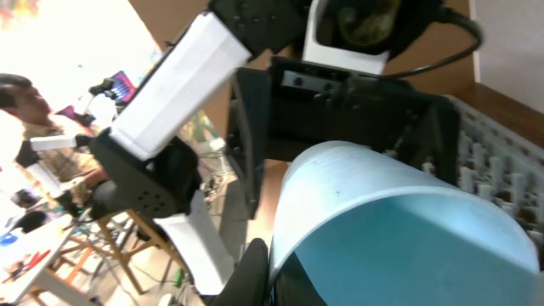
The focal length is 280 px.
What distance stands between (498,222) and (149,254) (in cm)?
263.8

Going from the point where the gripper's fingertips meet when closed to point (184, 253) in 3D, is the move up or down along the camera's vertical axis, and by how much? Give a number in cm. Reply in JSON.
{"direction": "down", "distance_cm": 12.0}

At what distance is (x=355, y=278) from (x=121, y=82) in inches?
101.81

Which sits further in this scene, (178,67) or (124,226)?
(124,226)

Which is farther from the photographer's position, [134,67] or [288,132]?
[134,67]

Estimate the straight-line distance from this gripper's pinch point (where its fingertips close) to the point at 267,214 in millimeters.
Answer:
753

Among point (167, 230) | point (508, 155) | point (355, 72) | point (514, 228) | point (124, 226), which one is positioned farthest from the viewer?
point (124, 226)

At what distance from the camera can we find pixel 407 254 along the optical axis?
0.115m

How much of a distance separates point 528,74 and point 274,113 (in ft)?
2.588

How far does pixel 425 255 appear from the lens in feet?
0.356

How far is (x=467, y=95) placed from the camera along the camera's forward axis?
0.826 metres

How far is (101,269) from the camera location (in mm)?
2425

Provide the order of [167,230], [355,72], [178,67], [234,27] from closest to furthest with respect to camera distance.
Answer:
[355,72]
[234,27]
[178,67]
[167,230]

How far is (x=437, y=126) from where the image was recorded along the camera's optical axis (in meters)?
0.163

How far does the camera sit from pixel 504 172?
1.796ft

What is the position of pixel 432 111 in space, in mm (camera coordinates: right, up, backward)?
(101, 25, -170)

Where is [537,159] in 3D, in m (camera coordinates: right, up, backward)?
(0.489, -0.014, -0.498)

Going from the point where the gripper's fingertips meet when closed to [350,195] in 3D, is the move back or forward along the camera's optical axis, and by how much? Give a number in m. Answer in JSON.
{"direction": "back", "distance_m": 0.022}

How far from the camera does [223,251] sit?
46.7 centimetres

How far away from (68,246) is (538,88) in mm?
2994

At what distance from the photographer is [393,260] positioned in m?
0.118

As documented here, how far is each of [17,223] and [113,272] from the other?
2.558 feet

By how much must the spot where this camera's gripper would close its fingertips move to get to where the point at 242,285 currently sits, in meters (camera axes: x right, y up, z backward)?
(-0.006, 0.004, 0.032)

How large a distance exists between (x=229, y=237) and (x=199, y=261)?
1.809 metres

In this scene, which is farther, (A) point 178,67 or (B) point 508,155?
(B) point 508,155

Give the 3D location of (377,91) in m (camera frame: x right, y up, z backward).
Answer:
(0.068, 0.038, -0.173)

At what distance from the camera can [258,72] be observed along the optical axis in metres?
0.157
